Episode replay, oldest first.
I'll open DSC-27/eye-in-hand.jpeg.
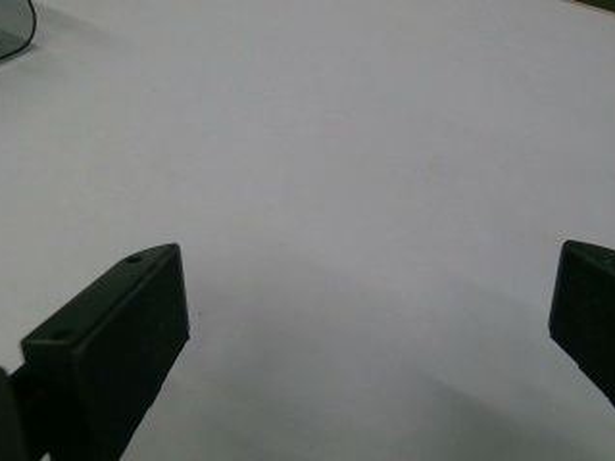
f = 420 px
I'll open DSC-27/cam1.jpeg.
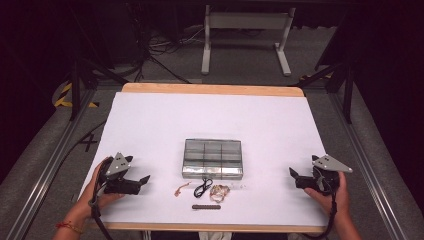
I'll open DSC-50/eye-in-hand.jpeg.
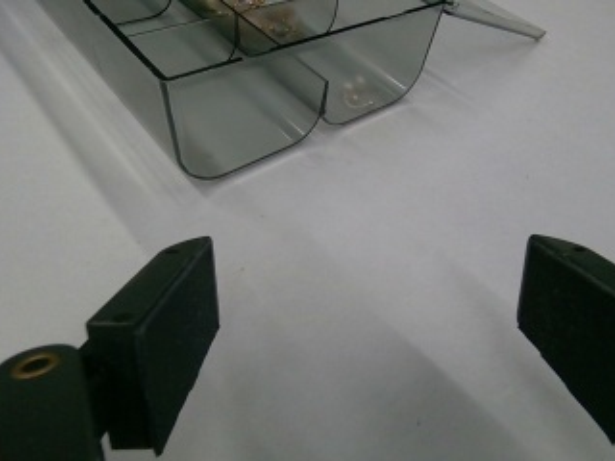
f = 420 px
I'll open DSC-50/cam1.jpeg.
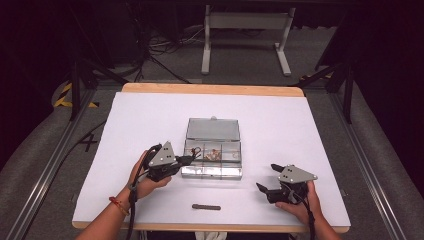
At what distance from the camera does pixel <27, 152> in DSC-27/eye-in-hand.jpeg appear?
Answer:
Roughly 16 centimeters.
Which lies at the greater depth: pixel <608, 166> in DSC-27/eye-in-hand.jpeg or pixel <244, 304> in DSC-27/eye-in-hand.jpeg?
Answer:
Pixel <608, 166> in DSC-27/eye-in-hand.jpeg.
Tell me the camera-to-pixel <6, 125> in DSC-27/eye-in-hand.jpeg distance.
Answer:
Roughly 17 centimeters.
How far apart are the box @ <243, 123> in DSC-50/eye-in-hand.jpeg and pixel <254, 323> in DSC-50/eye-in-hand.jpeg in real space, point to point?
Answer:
Roughly 7 centimeters.
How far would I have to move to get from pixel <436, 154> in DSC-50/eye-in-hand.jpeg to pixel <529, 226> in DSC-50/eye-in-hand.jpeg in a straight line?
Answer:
Roughly 5 centimeters.
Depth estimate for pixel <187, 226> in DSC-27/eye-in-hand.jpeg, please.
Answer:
Roughly 15 centimeters.
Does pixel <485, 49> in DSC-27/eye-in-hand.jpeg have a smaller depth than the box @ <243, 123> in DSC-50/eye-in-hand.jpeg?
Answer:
No.
